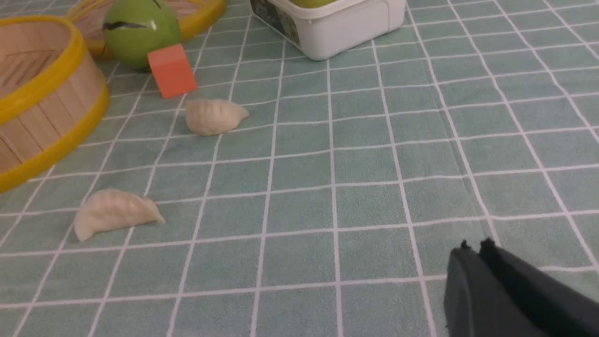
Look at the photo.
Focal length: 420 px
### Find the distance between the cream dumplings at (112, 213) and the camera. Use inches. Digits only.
11.8

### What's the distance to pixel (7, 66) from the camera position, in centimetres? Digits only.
47.0

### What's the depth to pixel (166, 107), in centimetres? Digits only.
41.9

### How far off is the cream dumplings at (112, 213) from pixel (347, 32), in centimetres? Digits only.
27.8

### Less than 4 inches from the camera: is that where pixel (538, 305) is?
yes

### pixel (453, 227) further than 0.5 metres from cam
no

